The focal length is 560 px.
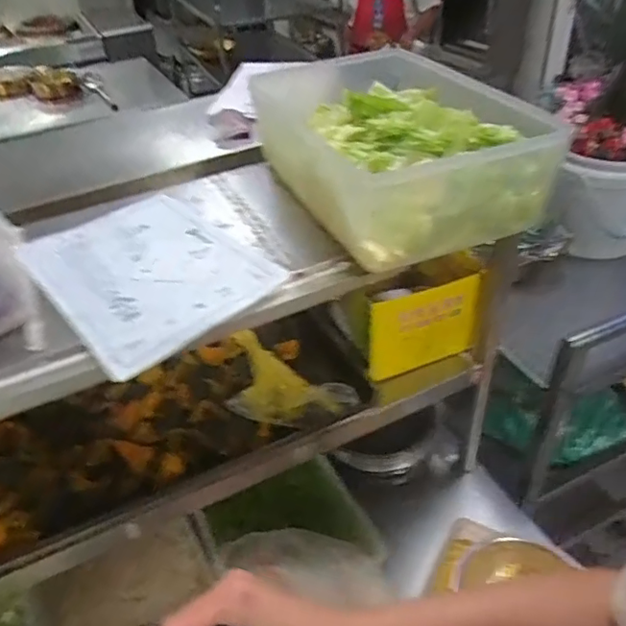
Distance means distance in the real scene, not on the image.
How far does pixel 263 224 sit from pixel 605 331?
1.812ft

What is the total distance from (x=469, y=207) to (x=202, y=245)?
0.308 metres

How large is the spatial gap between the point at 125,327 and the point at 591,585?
470mm

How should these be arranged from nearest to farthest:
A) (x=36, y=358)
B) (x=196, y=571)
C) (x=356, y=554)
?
1. (x=36, y=358)
2. (x=356, y=554)
3. (x=196, y=571)

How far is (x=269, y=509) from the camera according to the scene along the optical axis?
0.968 m

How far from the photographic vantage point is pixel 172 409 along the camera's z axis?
0.819 meters

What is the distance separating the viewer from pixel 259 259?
63.5 centimetres

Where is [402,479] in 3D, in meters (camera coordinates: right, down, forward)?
(0.174, 0.324, 1.080)

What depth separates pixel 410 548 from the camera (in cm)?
102.5

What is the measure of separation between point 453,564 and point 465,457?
25.3 cm

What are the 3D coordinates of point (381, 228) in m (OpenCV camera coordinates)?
(0.072, -0.089, 0.583)

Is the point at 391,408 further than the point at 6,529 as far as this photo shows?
Yes

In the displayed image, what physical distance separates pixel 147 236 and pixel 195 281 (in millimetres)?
125

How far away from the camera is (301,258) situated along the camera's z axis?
0.634 m

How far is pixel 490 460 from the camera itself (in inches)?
47.83

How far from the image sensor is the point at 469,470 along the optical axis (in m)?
1.098

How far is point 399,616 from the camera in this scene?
418 mm

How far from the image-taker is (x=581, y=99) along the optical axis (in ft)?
4.066

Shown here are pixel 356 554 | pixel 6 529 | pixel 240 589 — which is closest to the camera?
pixel 240 589

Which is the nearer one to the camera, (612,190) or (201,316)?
(201,316)

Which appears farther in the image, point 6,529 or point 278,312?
point 6,529

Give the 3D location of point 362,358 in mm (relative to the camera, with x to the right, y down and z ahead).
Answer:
(76, 70, 858)

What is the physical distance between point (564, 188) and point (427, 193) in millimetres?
691
